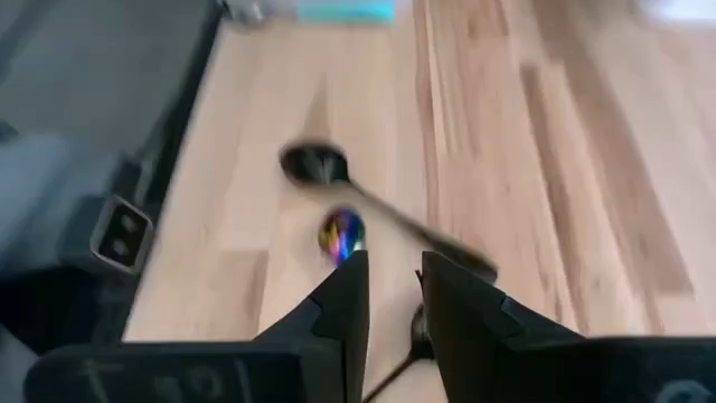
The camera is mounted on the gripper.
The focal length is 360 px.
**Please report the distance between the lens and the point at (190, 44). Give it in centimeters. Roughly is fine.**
Somewhere near 40 cm.

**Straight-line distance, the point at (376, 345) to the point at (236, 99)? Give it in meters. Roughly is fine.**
Around 0.26 m, point to point.

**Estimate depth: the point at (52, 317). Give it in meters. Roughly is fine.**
Close to 0.26 m.

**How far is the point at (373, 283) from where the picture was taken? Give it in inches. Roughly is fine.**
Depth: 10 in.

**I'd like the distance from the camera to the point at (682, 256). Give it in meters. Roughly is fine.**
Close to 0.27 m.

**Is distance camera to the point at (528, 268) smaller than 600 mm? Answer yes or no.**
Yes

